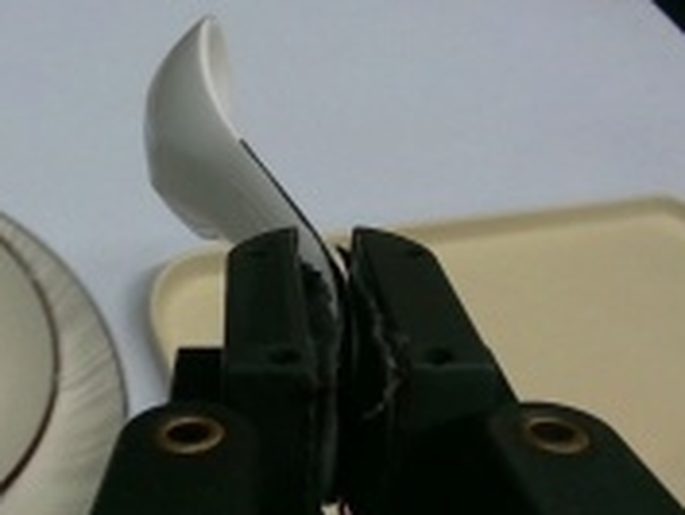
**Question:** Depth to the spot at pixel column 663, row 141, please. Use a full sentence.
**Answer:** The distance from the camera to the spot at pixel column 663, row 141 is 23.8 in.

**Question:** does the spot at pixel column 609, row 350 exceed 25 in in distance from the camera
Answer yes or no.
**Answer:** No.

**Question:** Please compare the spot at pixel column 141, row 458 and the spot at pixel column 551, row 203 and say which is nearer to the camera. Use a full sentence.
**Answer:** In the comparison between the spot at pixel column 141, row 458 and the spot at pixel column 551, row 203, the closer to the camera is the spot at pixel column 141, row 458.

